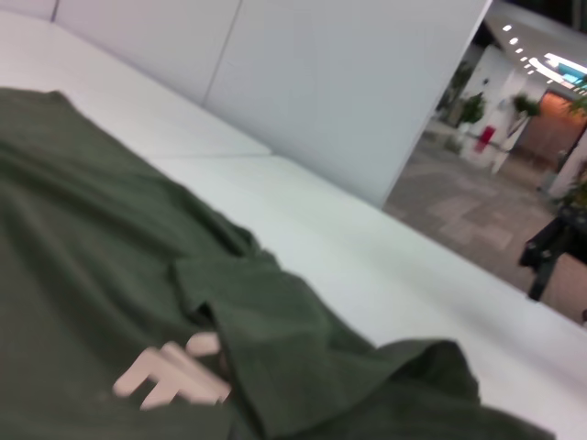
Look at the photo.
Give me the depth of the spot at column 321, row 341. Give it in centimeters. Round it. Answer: Its depth is about 39 centimeters.
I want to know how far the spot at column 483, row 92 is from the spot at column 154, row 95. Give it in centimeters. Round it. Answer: It's about 606 centimeters.
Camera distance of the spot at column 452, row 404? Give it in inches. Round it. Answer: The spot at column 452, row 404 sits about 15 inches away.
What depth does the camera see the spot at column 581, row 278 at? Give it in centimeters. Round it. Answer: Maybe 438 centimeters.
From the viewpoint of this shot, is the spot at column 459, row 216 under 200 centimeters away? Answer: No
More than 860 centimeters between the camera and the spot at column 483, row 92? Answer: No
